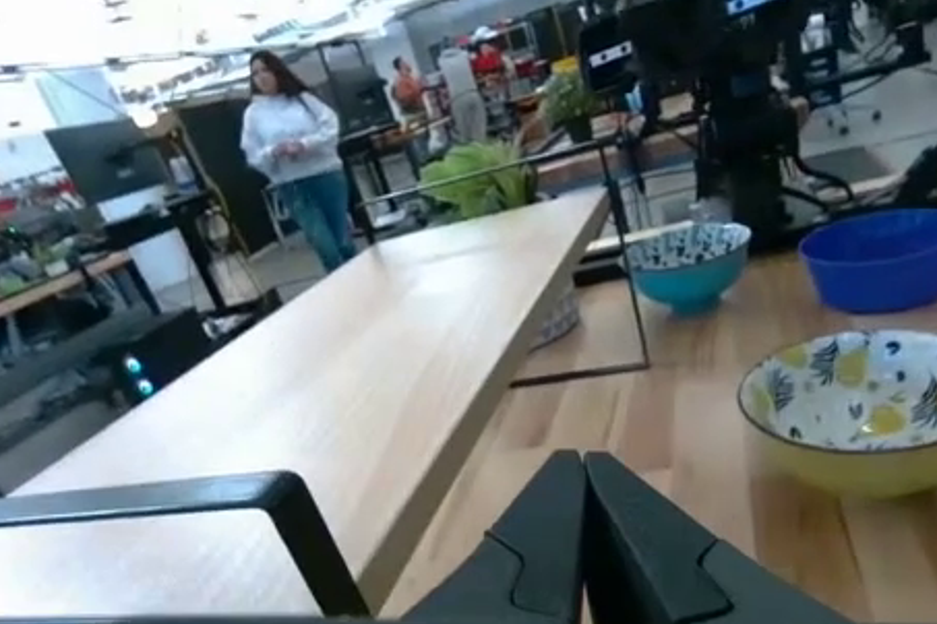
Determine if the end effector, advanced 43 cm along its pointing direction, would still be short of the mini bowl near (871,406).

no

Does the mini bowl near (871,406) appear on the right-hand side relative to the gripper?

yes

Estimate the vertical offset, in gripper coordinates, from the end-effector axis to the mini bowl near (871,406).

down 8.9 cm

